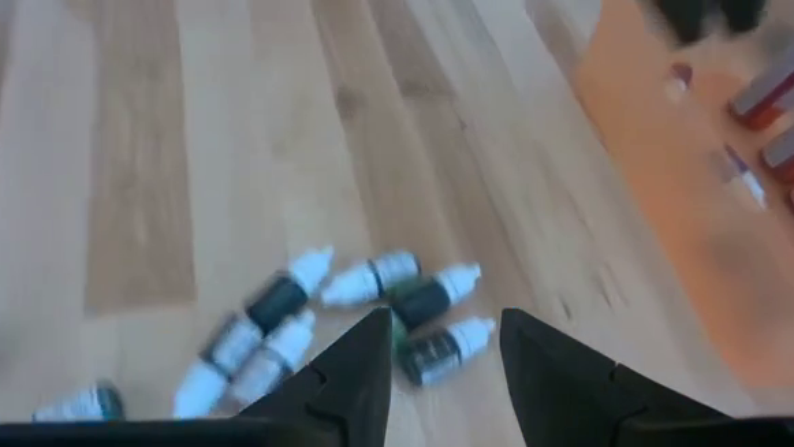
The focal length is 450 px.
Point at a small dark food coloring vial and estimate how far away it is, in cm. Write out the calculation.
Pixel: (437, 353)
Edges: (402, 370), (490, 335)
Apparent size = sqrt((490 - 402)^2 + (370 - 335)^2) = 95 px
True size: about 4.4 cm
Distance from the camera = focal length * true size / apparent size = 450 * 4.4 / 95 = 20.8 cm
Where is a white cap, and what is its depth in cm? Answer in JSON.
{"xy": [459, 278], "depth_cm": 21.8}
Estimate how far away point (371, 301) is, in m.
0.217
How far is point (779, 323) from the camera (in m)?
0.203
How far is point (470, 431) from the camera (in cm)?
19.9
